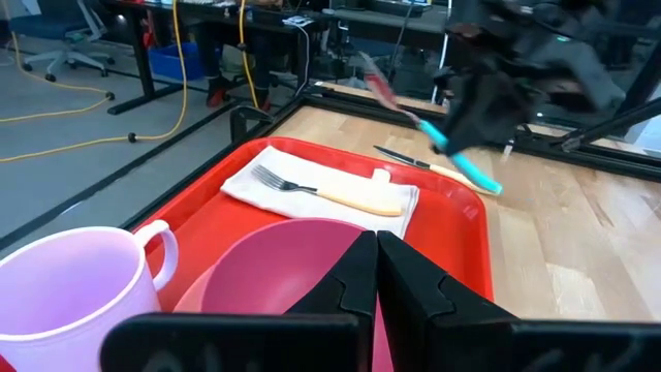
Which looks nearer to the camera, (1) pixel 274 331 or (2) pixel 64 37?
(1) pixel 274 331

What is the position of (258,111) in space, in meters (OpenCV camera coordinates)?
(-0.134, -0.140, 0.598)

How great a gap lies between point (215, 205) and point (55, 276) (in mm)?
200

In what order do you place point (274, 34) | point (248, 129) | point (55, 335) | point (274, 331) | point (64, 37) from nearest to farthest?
point (274, 331)
point (55, 335)
point (248, 129)
point (274, 34)
point (64, 37)

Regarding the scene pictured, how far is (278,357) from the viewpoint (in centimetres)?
3.7

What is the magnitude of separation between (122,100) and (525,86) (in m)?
3.27

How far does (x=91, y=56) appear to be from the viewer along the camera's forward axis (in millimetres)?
3347

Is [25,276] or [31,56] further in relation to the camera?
[31,56]

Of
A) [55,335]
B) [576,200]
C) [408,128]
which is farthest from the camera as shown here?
[408,128]

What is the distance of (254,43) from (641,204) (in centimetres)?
209.0

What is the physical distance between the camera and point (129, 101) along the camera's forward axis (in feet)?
9.04

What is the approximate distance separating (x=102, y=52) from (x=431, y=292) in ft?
15.05

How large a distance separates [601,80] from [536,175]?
37.3 centimetres

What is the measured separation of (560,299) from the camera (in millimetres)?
351

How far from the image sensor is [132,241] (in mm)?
235

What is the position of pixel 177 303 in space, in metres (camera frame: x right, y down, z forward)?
(-0.142, 0.104, 0.302)

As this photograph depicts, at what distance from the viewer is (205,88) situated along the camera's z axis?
3.19 metres

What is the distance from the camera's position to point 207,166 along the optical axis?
0.46 metres

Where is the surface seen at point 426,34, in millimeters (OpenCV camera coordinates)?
(256, -429, 921)

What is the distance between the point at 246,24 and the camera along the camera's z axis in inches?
73.57

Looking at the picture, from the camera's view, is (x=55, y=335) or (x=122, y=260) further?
(x=122, y=260)

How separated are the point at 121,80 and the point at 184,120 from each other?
1153mm

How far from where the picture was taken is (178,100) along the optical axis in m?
2.94
